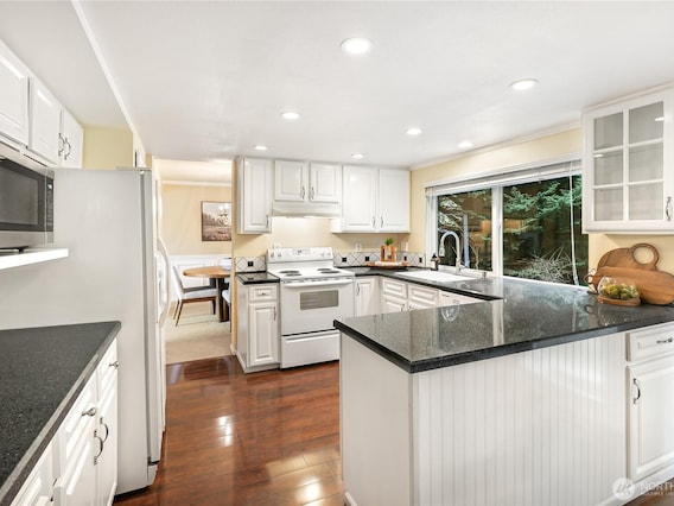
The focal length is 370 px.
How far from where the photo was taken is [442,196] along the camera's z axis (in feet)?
14.3

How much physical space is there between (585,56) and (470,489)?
77.5 inches

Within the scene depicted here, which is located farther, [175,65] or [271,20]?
[175,65]

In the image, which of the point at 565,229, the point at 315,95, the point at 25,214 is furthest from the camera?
the point at 565,229

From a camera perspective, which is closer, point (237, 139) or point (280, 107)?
point (280, 107)

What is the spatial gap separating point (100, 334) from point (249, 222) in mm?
2314

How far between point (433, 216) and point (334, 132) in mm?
1915

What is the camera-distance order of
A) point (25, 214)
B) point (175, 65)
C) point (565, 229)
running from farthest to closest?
point (565, 229), point (175, 65), point (25, 214)

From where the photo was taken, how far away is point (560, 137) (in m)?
2.83

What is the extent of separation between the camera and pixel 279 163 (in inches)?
158

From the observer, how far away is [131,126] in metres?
2.64

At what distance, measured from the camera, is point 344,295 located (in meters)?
3.90

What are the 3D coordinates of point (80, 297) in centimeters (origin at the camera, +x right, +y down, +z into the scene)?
(-129, 22, 187)

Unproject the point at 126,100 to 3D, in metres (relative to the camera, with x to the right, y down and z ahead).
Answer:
(-1.29, -0.93, 2.28)

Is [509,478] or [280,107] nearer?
[509,478]

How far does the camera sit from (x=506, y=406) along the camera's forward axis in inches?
57.9

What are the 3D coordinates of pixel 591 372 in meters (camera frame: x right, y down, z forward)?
(1.17, 0.55, 1.68)

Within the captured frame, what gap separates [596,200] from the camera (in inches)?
93.8

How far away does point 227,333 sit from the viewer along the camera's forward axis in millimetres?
5040

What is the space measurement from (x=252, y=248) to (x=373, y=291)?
146cm

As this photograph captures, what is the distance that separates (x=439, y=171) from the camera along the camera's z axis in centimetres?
416

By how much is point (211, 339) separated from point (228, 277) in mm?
1130

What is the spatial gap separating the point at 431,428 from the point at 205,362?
3160mm
